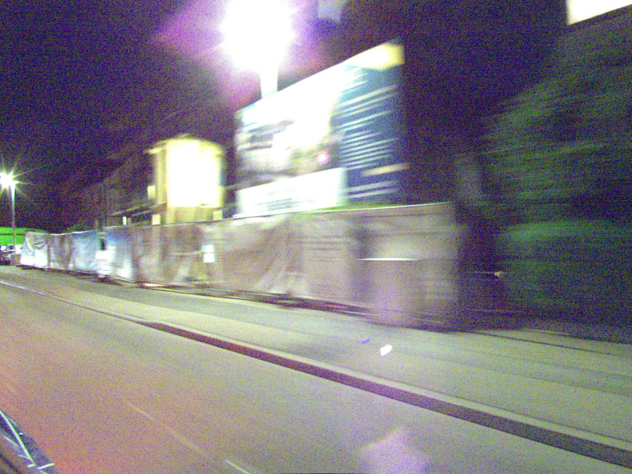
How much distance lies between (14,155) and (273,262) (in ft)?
160

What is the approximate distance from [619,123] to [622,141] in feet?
0.84

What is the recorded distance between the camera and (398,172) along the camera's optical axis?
23.9 feet

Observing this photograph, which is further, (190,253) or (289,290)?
(190,253)

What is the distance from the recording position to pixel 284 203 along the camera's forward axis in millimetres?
9410

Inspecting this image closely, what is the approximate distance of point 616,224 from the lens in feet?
16.8

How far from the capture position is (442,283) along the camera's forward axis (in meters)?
6.08

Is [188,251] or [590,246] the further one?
[188,251]

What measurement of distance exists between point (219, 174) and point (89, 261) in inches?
327

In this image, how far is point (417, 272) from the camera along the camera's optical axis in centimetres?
638

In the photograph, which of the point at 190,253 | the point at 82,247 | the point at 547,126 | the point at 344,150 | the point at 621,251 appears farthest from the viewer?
the point at 82,247

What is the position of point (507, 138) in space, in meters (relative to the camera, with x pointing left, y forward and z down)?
(-3.13, 6.36, -1.56)

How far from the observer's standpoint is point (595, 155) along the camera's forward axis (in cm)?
558

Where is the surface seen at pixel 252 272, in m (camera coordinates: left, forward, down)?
(1.47, 9.28, 0.81)

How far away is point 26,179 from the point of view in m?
45.7

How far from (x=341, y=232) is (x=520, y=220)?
353 cm

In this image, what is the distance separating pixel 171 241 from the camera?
11416 mm

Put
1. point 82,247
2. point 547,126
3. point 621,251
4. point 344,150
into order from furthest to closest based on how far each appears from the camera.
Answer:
point 82,247
point 344,150
point 547,126
point 621,251

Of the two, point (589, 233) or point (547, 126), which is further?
point (547, 126)

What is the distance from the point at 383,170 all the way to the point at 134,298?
7324 millimetres

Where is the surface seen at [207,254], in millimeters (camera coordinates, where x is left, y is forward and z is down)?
(2830, 10408, 433)

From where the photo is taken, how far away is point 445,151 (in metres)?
13.8

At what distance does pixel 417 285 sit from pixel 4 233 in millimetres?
40614
